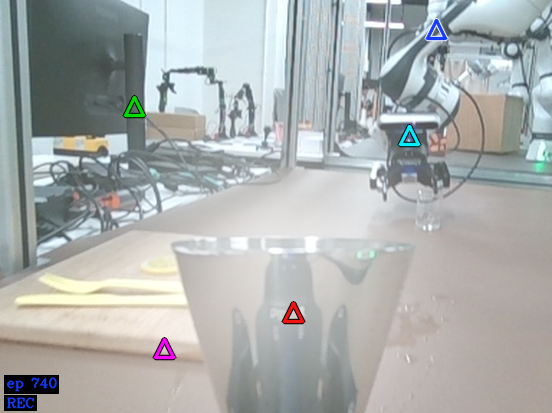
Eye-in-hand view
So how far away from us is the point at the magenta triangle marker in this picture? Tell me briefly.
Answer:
42.6 cm from the camera.
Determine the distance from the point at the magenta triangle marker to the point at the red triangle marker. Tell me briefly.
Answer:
35.5 cm or so.
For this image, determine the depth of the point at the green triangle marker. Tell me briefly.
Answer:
Depth: 130.8 cm.
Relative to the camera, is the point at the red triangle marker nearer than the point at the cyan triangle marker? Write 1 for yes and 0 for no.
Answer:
1
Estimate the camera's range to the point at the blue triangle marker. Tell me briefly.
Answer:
Its depth is about 101.8 cm.
